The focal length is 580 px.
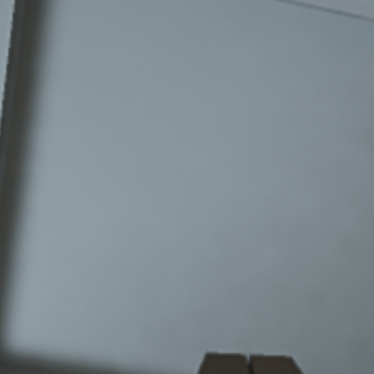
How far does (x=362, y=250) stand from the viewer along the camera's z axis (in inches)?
6.40

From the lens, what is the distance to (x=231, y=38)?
0.148 m

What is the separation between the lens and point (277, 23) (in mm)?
148

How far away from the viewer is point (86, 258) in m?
0.162

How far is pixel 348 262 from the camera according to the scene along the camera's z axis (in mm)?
163

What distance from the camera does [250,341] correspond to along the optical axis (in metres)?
0.169

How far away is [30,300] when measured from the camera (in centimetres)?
16.5
